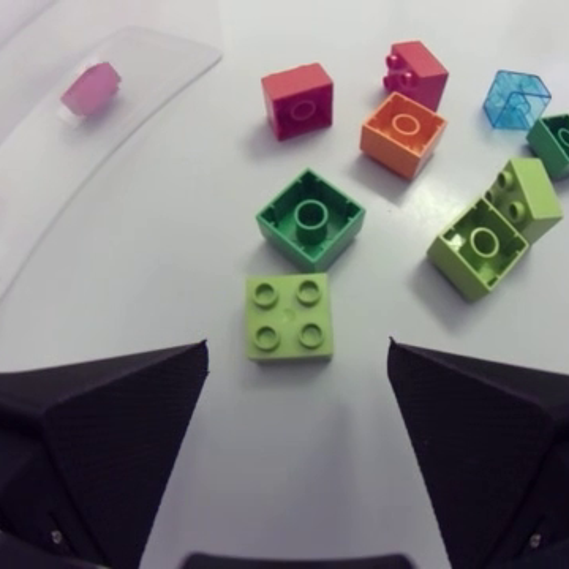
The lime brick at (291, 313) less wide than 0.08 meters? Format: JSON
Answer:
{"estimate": true}
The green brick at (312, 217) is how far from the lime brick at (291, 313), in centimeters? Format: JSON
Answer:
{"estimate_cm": 4.5}
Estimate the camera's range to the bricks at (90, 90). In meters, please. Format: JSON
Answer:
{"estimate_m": 0.195}
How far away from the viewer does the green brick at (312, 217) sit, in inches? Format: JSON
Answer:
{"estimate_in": 6.0}
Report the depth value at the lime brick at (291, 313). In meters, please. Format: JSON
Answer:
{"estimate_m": 0.130}
